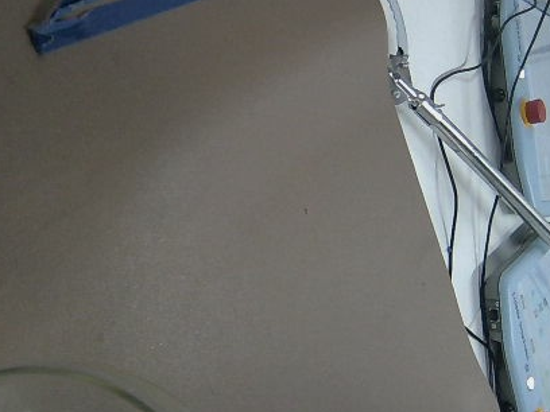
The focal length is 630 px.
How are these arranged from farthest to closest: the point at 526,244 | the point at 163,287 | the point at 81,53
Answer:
1. the point at 526,244
2. the point at 163,287
3. the point at 81,53

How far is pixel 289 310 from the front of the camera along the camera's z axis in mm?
310

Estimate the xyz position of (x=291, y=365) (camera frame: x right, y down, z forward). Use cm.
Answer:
(0.8, 7.8, 30.7)

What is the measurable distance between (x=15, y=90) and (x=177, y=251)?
3.58 inches

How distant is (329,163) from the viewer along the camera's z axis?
346 millimetres

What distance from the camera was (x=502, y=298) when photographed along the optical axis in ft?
2.292

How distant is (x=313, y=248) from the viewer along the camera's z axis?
1.077 ft

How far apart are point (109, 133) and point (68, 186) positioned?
28 millimetres

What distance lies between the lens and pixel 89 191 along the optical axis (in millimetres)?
229

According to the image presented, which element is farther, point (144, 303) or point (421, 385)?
point (421, 385)

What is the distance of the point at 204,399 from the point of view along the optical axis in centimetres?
26.3

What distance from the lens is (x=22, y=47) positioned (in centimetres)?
21.3

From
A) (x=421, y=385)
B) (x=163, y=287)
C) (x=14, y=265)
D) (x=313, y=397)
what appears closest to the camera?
(x=14, y=265)

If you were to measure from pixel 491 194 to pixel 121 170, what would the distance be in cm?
61.1

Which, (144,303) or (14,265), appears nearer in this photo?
(14,265)

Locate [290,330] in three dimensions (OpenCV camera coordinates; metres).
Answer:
(0.007, 0.061, 0.309)

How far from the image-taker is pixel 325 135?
0.345m

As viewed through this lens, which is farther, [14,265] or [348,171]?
[348,171]

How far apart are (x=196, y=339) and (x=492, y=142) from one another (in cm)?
61.4

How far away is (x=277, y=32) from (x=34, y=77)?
5.63 inches

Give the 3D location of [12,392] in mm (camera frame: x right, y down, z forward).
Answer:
(-86, 61, 200)

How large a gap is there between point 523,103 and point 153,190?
646 millimetres

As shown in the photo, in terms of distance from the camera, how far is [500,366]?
0.703 metres
